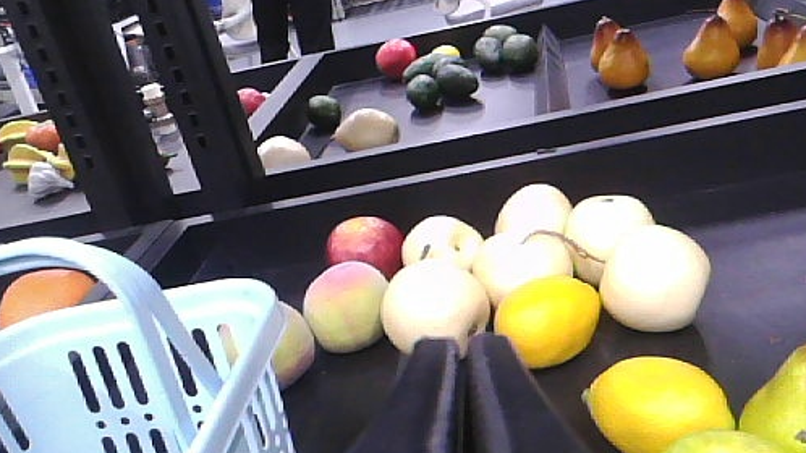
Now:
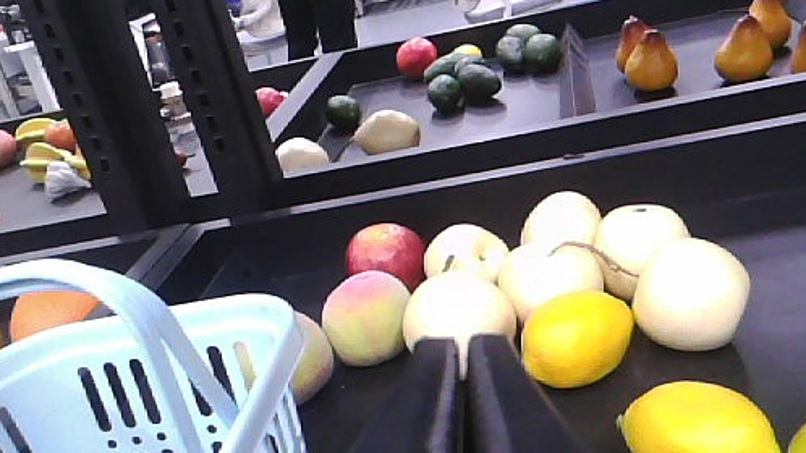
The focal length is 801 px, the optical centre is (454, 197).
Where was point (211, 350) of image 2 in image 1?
[196, 332]
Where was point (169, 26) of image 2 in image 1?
[151, 27]
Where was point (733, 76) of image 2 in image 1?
[702, 74]
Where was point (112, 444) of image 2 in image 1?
[101, 424]
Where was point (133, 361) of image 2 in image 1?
[121, 344]
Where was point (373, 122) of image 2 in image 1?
[352, 120]
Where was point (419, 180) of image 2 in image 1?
[398, 175]
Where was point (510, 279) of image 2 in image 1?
[484, 266]
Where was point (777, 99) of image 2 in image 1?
[742, 95]
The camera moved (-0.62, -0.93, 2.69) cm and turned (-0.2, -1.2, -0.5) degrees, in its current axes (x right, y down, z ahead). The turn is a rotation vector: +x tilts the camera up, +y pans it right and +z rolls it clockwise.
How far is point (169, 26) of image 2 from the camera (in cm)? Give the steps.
Match in image 1: (151, 27)
Lens distortion: small
Corrected for the turn = (151, 27) rotated by (0.2, 1.2, 0.5) degrees = (171, 23)
Shift in y = 23 − 26 = -3 px, too small to triangulate
Depth by eye ≈ 80.5 cm
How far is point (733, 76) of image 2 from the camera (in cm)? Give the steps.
Match in image 1: (702, 74)
Lens distortion: small
Corrected for the turn = (702, 74) rotated by (0.2, 1.2, 0.5) degrees = (722, 73)
Shift in x = 722 − 733 = -11 px
Pixels from centre = 722 − 454 = 268 px
Depth = (focal length × move right − pixels from centre × move ahead) / shift = (801 × (-0.62) − 268 × 2.69) / (-11) = (-496.62 − 720.92) / (-11) = -1217.54 / (-11) = 110.7 cm
